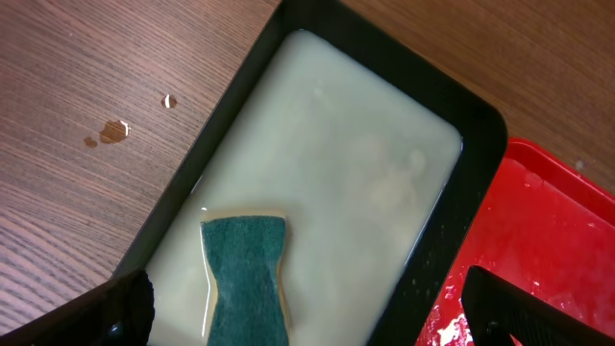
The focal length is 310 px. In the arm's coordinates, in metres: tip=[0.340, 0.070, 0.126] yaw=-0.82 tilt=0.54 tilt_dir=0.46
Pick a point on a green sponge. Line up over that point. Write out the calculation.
Green sponge: pixel (242, 238)
Where the gripper would land: (277, 236)
Error right in the picture ≈ -0.023 m
Error up in the picture ≈ -0.001 m
Picture right, in the arm's axes = (cos(yaw), sin(yaw)) = (cos(-0.82), sin(-0.82)) = (0.682, -0.731)
Picture up, in the arm's axes = (-sin(yaw), cos(yaw)) = (0.731, 0.682)
Move = error right × picture right + error up × picture up = -0.023 × (0.682, -0.731) + (-0.001) × (0.731, 0.682) = (-0.016, 0.016) m
Goal = tip + move = (0.340, 0.070) + (-0.016, 0.016) = (0.324, 0.086) m
Distance to move = √((-0.016)² + 0.016²) = 0.023 m
Lined up before moving (within 0.02 m)? 0.023 ≥ 0.02, so no
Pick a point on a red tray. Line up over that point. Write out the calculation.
Red tray: pixel (541, 236)
Where the gripper would land: (277, 236)
Error right in the picture ≈ 0.232 m
Error up in the picture ≈ -0.008 m
Picture right, in the arm's axes = (cos(yaw), sin(yaw)) = (cos(-0.82), sin(-0.82)) = (0.682, -0.731)
Picture up, in the arm's axes = (-sin(yaw), cos(yaw)) = (0.731, 0.682)
Move = error right × picture right + error up × picture up = 0.232 × (0.682, -0.731) + (-0.008) × (0.731, 0.682) = (0.152, -0.175) m
Goal = tip + move = (0.340, 0.070) + (0.152, -0.175) = (0.492, -0.105) m
Distance to move = √(0.152² + (-0.175)²) = 0.232 m
Lined up before moving (within 0.02 m)? 0.232 ≥ 0.02, so no
